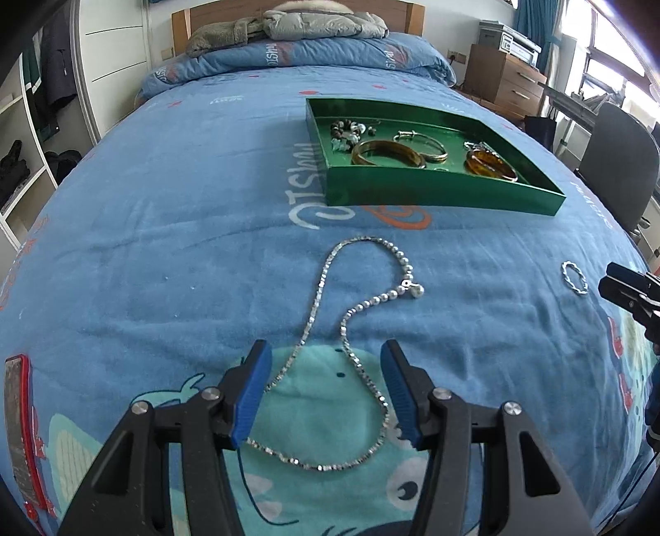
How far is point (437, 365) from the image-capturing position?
0.406 ft

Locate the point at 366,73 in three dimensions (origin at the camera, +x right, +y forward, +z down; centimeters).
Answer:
(14.9, 72.2, -77.8)

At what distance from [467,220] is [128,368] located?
10.69 inches

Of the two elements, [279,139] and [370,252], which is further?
[279,139]

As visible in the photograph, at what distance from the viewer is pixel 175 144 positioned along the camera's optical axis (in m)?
0.279

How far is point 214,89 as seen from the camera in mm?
542

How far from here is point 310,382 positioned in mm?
117

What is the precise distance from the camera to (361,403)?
0.367 feet

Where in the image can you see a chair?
(619, 165)

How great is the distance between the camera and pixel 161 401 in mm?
104

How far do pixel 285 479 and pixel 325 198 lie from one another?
185 mm

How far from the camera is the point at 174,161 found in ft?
0.809

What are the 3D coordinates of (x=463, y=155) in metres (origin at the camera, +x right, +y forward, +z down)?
(0.181, 0.272, -0.162)

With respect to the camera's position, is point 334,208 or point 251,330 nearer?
point 251,330

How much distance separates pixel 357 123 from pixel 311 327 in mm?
268

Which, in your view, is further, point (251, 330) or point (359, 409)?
point (251, 330)

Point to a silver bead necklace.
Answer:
(343, 328)

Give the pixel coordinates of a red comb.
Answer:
(21, 429)

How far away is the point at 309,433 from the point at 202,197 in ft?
0.649

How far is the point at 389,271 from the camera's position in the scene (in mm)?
155
